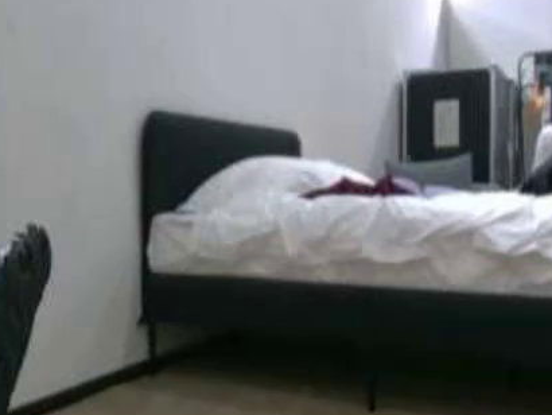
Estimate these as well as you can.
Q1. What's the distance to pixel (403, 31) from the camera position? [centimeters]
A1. 587.7

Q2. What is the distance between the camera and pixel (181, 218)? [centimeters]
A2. 269.2

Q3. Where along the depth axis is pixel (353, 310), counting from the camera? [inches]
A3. 90.2

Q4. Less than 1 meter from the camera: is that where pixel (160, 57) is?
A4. no

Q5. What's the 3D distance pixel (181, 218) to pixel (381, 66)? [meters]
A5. 3.078

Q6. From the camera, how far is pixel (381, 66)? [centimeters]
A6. 536.8

